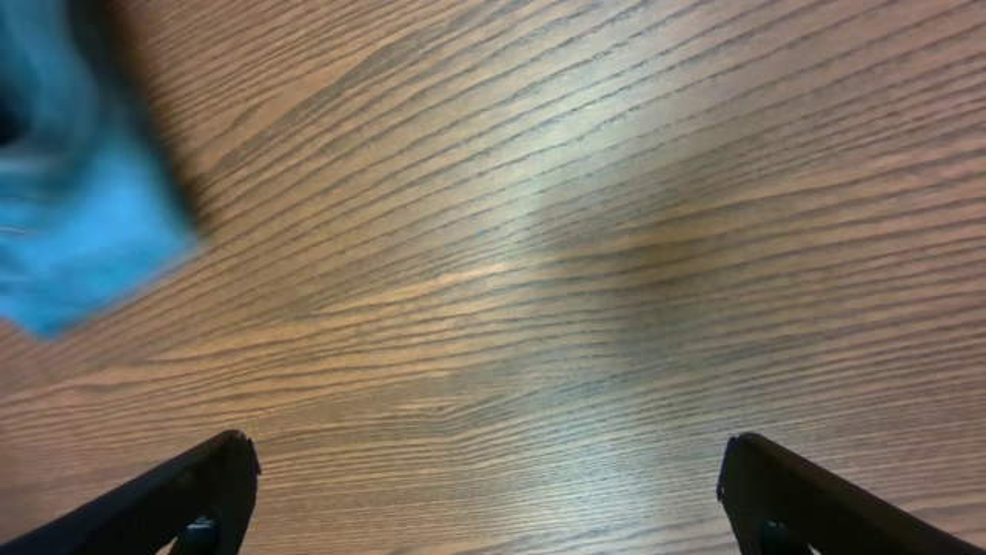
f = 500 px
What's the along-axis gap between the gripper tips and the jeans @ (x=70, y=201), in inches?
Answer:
In the pointing direction, the distance still to close between the jaws and the jeans @ (x=70, y=201) is 8in.
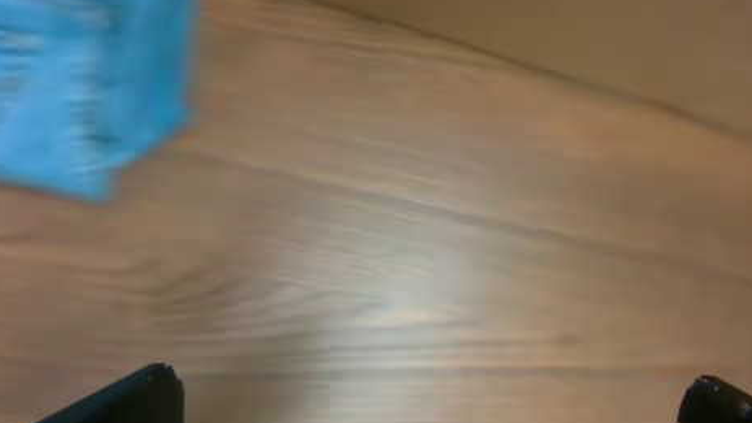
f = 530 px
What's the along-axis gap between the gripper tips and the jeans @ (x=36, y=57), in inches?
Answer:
In the pointing direction, the distance still to close between the jaws and the jeans @ (x=36, y=57) is 12in.
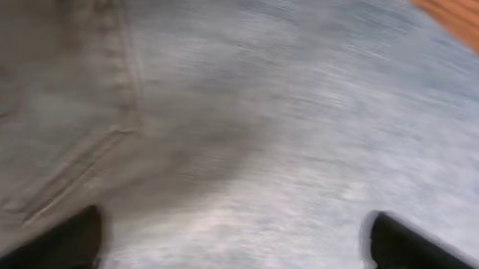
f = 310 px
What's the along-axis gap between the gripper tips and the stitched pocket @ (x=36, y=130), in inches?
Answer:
In the pointing direction, the distance still to close between the jaws and the stitched pocket @ (x=36, y=130) is 2in.
